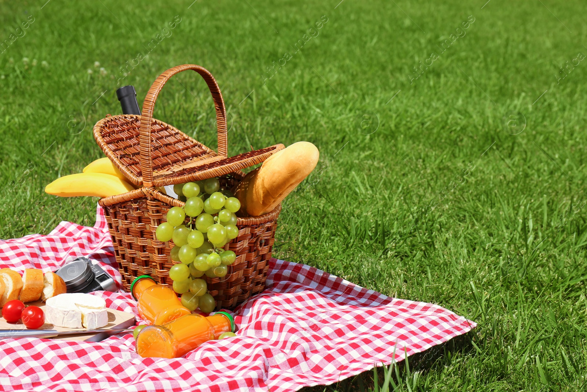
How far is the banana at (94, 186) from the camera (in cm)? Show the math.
Edges: (45, 187), (133, 189)
Real size ~ 13.9 cm
Size in pixels = sqrt((133 - 45)**2 + (189 - 187)**2) = 88 px
Focal length ~ 1280 px
Distance = focal length * real size / size in pixels = 1280 * 13.9 / 88 = 202.2 cm
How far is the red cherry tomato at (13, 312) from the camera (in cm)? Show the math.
Edges: (2, 308), (24, 308)
Real size ~ 3.3 cm
Size in pixels = 24 - 2 = 22 px
Distance = focal length * real size / size in pixels = 1280 * 3.3 / 22 = 192.0 cm
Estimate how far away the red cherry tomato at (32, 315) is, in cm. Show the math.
Edges: (20, 317), (45, 317)
Real size ~ 3.5 cm
Size in pixels = 45 - 20 = 25 px
Distance = focal length * real size / size in pixels = 1280 * 3.5 / 25 = 179.2 cm
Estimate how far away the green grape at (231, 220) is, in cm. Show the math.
Edges: (220, 222), (237, 222)
Real size ~ 2.5 cm
Size in pixels = 237 - 220 = 17 px
Distance = focal length * real size / size in pixels = 1280 * 2.5 / 17 = 188.2 cm
